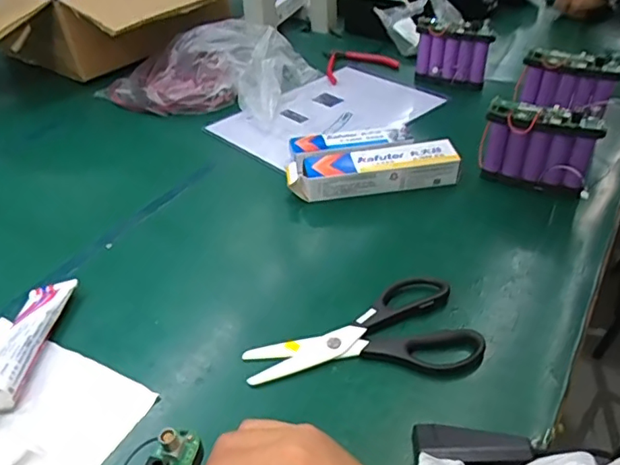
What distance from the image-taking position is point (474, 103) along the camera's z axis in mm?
817

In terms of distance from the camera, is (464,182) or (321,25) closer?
(464,182)

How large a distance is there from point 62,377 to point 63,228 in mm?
228

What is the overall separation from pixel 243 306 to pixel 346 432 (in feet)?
0.519

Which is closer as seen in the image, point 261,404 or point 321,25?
point 261,404

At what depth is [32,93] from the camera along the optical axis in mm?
973

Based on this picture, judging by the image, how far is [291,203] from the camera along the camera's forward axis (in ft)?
1.978

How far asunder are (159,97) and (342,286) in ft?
1.469

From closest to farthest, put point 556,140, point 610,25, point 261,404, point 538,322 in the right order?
1. point 261,404
2. point 538,322
3. point 556,140
4. point 610,25

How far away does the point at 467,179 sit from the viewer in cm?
62.3

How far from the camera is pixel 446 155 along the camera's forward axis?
0.609 metres

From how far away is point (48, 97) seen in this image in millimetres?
938

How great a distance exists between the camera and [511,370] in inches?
16.62

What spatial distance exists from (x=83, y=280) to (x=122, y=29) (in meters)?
0.435

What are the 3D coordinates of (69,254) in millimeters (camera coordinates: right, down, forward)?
(-250, 23, 559)

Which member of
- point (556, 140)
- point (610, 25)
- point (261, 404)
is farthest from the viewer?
point (610, 25)

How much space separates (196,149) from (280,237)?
243mm

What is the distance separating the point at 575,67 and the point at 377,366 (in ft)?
1.632

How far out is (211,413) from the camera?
399 millimetres

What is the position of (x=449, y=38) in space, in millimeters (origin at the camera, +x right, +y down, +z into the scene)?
(206, -287, 793)

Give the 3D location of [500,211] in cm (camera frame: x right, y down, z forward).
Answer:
(20.7, -2.2, 58.2)

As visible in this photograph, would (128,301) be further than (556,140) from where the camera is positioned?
No

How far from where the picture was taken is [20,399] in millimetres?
420
